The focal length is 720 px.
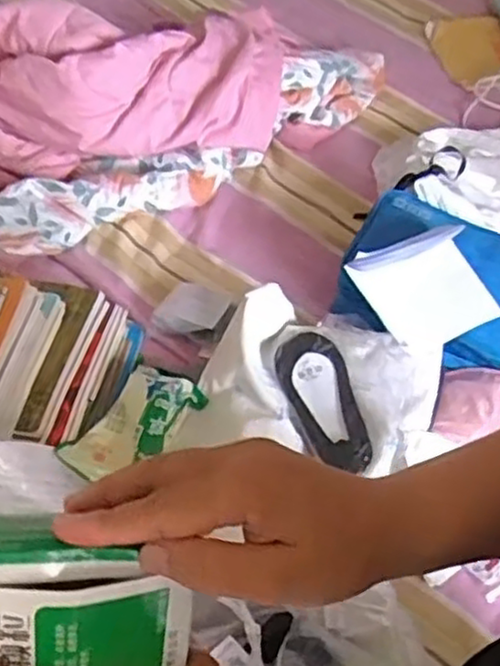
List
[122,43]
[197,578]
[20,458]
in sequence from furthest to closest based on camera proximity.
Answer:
1. [122,43]
2. [20,458]
3. [197,578]

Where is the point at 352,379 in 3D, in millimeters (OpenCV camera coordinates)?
(134, 62, 925)

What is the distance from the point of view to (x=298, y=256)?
107.8 cm

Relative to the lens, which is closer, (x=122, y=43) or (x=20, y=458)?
(x=20, y=458)

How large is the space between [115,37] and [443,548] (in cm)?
100.5

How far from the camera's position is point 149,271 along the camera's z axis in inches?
43.69

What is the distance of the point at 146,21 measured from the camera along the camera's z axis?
1483 mm

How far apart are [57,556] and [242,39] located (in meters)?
1.071

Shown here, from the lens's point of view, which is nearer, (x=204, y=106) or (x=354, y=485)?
(x=354, y=485)

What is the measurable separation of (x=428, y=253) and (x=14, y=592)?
70.2cm

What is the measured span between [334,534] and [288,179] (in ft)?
3.143

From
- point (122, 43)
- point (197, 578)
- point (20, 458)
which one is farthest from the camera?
point (122, 43)

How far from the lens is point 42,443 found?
0.854 m

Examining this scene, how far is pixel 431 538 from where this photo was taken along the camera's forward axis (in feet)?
0.983

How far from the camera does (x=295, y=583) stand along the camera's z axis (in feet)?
0.916

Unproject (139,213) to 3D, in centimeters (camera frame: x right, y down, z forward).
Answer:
(-16.1, -17.4, 113.9)

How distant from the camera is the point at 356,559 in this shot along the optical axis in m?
0.285

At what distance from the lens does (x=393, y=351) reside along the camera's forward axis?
882 millimetres

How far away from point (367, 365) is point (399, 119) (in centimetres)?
54.7

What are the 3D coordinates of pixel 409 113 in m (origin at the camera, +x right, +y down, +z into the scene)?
(0.280, -0.373, 1.267)

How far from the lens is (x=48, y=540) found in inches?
11.64

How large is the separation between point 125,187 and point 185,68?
0.201 m

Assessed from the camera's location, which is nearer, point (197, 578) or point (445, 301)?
point (197, 578)
